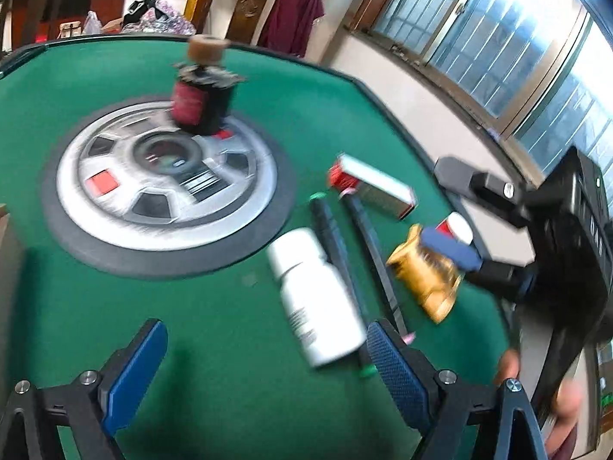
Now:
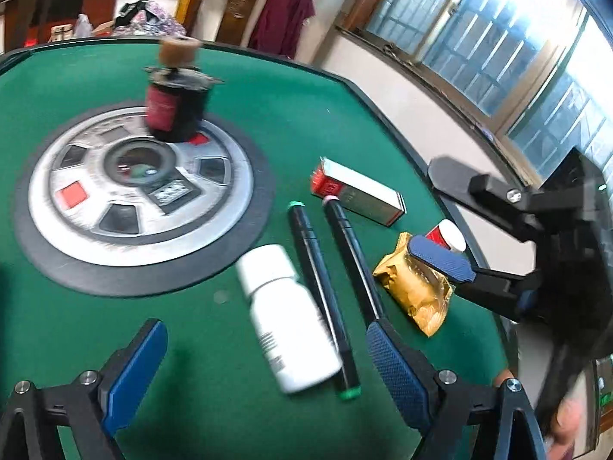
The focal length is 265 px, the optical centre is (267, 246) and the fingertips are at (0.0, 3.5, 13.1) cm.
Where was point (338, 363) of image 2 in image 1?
[361, 339]
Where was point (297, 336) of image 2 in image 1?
[324, 313]
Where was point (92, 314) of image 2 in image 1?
[127, 296]
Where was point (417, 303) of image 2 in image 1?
[426, 291]
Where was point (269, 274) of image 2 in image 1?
[300, 256]
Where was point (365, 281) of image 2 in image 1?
[379, 270]
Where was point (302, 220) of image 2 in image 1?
[323, 211]
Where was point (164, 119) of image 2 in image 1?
[192, 113]
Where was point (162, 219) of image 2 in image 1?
[192, 207]
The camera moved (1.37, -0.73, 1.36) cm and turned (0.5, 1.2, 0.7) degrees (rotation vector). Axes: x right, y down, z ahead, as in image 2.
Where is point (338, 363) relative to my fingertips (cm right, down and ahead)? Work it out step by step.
Match in image 1: (361, 339)
Lens distortion: too large to triangulate
Depth by eye ≈ 13.2 cm
Right of the camera ≈ 3.9 cm
Down from the camera ≈ 6.4 cm
Offset = (right, down, depth) - fingertips = (3.9, 6.4, 13.2) - (0.0, 3.5, 13.1) = (3.9, 2.9, 0.1) cm
If I closed now, would that point be between the fingertips? no
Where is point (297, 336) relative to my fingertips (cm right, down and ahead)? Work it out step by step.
Match in image 1: (324, 313)
Lens distortion: small
Without the rotation = (324, 313) rotated by (-0.5, -1.2, -0.7) degrees = (319, 315)
Disparity in x = 319 - 297 = 22 px
Pixels from centre = 319 - 267 = 52 px
Depth = (focal length × move right - pixels from centre × move ahead) / disparity = (265 × 1.37 - 52 × 1.36) / 22 = (363.05 - 70.72) / 22 = 292.33 / 22 = 13.3 cm
Right of the camera ≈ 1.6 cm
Down from the camera ≈ 4.7 cm
Offset = (right, down, depth) - fingertips = (1.6, 4.7, 13.3) - (0.0, 3.5, 13.1) = (1.6, 1.2, 0.2) cm
If I closed now, would that point be between the fingertips? maybe
